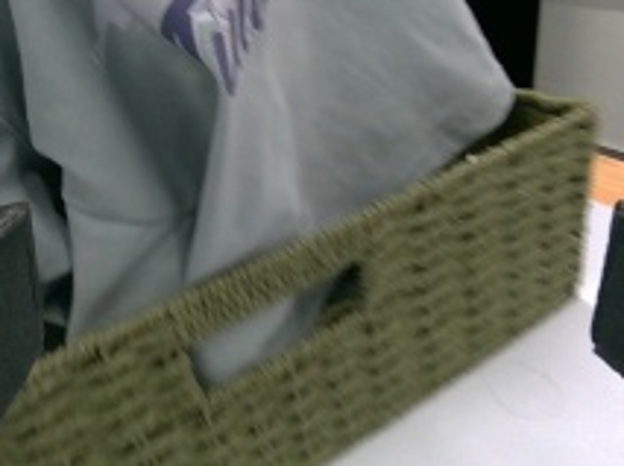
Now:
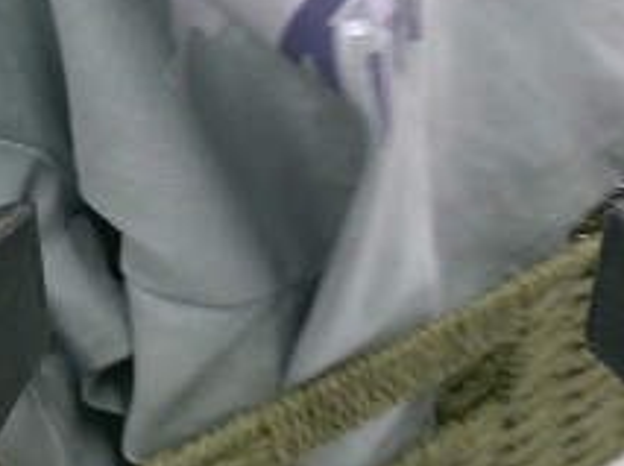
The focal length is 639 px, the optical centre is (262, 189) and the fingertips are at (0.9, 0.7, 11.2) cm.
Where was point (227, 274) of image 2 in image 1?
[138, 197]
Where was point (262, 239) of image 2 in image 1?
[164, 176]
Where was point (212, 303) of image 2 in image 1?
[128, 219]
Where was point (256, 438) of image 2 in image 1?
[162, 321]
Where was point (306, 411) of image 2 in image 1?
[200, 303]
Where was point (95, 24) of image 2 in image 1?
[40, 18]
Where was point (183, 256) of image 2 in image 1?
[105, 183]
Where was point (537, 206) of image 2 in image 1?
[390, 166]
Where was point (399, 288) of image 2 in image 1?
[265, 211]
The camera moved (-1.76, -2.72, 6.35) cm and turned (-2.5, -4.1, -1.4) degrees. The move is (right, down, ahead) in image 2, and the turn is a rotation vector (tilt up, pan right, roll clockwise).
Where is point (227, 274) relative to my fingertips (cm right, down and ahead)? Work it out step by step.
Match in image 1: (138, 197)
Lens distortion: small
Corrected for the turn = (138, 197) rotated by (2.5, 4.1, 1.4) degrees = (185, 167)
Parallax in y = 167 − 274 = -107 px
Pixels from centre = 167 − 189 = -22 px
Depth = (focal length × move down − pixels from centre × move ahead) ÷ parallax = (639 × (-2.72) − (-22) × 6.35) ÷ (-107) = (-1738.08 − (-139.7)) ÷ (-107) = -1598.38 ÷ (-107) = 14.9 cm
Right of the camera = (x − centre x) × depth ÷ focal length = (227 − 262) × 14.9 ÷ 639 = -0.8 cm
Down from the camera = (y − centre y) × depth ÷ focal length = (274 − 189) × 14.9 ÷ 639 = 2.0 cm
From the fingertips = (right, down, depth) − fingertips = (-0.8, 2.0, 14.9) − (0.9, 0.7, 11.2) = (-1.7, 1.3, 3.7) cm
Would closing now pinch that exact spot? no
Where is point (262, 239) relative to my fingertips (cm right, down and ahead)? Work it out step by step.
Match in image 1: (164, 176)
Lens distortion: small
Corrected for the turn = (164, 176) rotated by (2.5, 4.1, 1.4) degrees = (211, 146)
Parallax in y = 146 − 239 = -93 px
Pixels from centre = 146 − 189 = -43 px
Depth = (focal length × move down − pixels from centre × move ahead) ÷ parallax = (639 × (-2.72) − (-43) × 6.35) ÷ (-93) = (-1738.08 − (-273.05)) ÷ (-93) = -1465.03 ÷ (-93) = 15.8 cm
Right of the camera = (x − centre x) × depth ÷ focal length = (262 − 262) × 15.8 ÷ 639 = 0.0 cm
Down from the camera = (y − centre y) × depth ÷ focal length = (239 − 189) × 15.8 ÷ 639 = 1.2 cm
From the fingertips = (right, down, depth) − fingertips = (0.0, 1.2, 15.8) − (0.9, 0.7, 11.2) = (-0.9, 0.5, 4.6) cm
Would closing now pinch that exact spot? no
